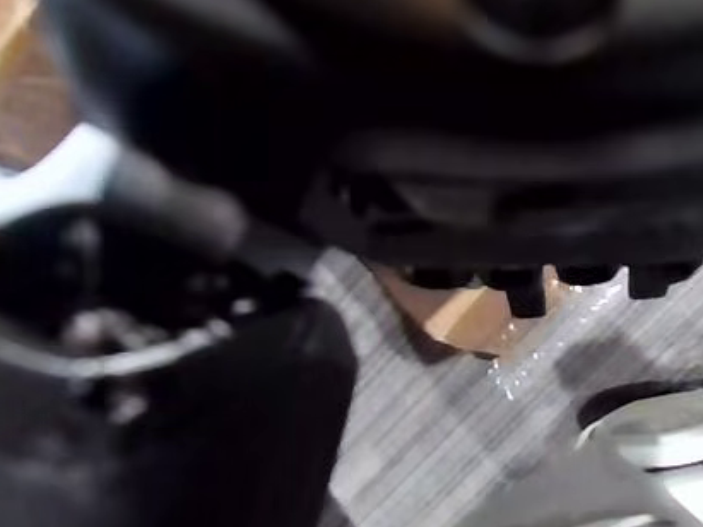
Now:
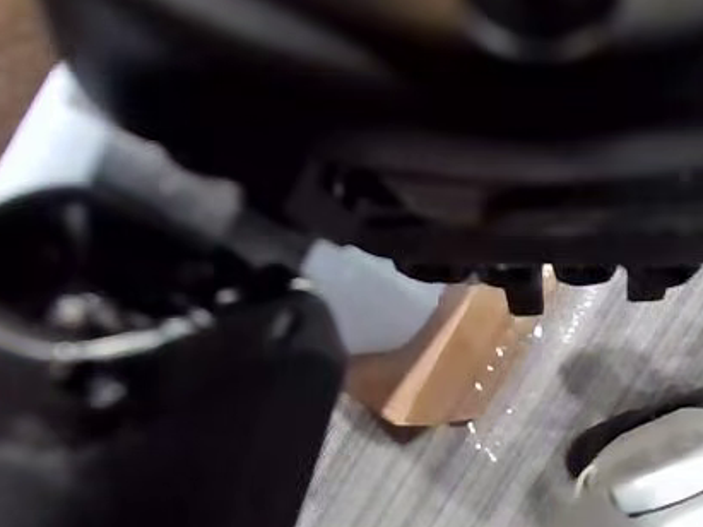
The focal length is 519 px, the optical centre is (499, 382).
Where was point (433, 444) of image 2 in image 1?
[456, 371]
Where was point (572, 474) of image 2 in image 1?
[580, 426]
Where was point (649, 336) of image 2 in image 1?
[687, 314]
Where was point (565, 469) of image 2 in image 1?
[575, 421]
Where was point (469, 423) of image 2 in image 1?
[495, 359]
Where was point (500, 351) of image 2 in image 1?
hidden
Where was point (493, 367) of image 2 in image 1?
hidden
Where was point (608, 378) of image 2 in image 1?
[634, 348]
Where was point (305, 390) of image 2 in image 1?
on the gripper
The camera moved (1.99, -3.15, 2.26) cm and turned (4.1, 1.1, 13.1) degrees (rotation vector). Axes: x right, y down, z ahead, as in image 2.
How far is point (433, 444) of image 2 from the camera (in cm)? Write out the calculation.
In image 1: (456, 371)
Lens distortion: small
Corrected for the turn = (456, 371) rotated by (-4.1, -1.1, -13.1) degrees = (449, 419)
Disparity in y = 419 - 444 = -25 px
Pixels from centre = 419 - 382 = 37 px
Depth = (focal length * move down - pixels from centre * move ahead) / disparity = (519 * (-3.15) - 37 * 2.26) / (-25) = (-1634.85 - 83.62) / (-25) = -1718.47 / (-25) = 68.7 cm
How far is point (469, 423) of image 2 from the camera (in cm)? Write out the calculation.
In image 1: (495, 359)
Lens distortion: small
Corrected for the turn = (495, 359) rotated by (-4.1, -1.1, -13.1) degrees = (484, 398)
Disparity in y = 398 - 423 = -25 px
Pixels from centre = 398 - 382 = 16 px
Depth = (focal length * move down - pixels from centre * move ahead) / disparity = (519 * (-3.15) - 16 * 2.26) / (-25) = (-1634.85 - 36.16) / (-25) = -1671.01 / (-25) = 66.8 cm
